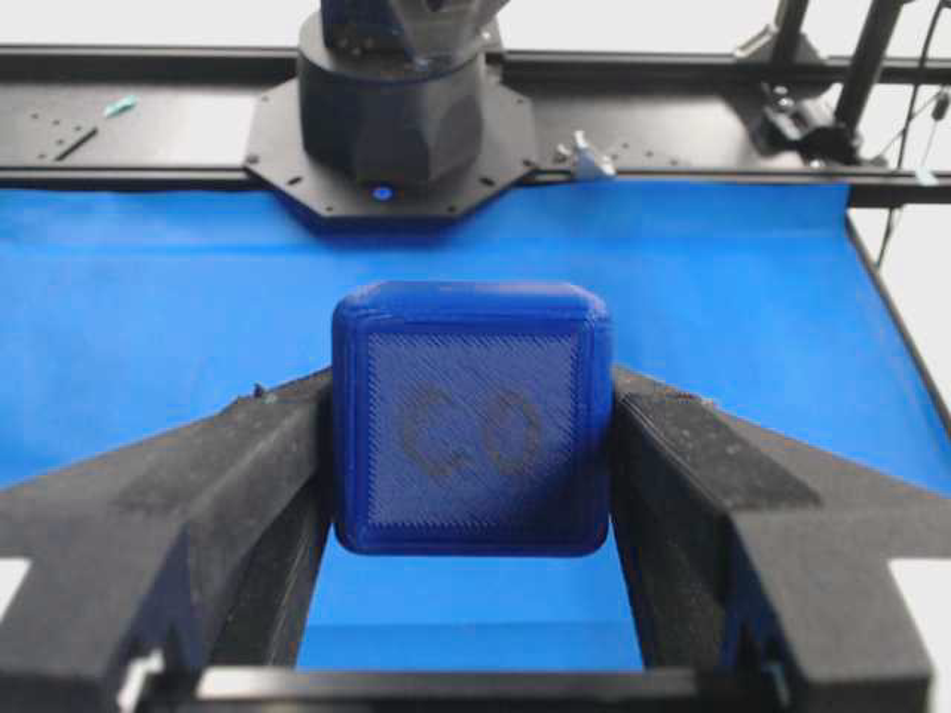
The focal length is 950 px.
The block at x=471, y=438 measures 0.041 m across.
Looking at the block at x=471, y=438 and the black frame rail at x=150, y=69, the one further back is the black frame rail.
